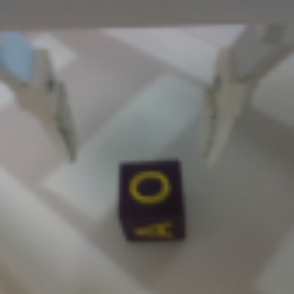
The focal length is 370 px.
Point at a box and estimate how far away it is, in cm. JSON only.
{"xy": [152, 208], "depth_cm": 17.1}
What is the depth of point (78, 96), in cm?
26.3
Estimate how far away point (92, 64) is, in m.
0.282
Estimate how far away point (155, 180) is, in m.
0.180
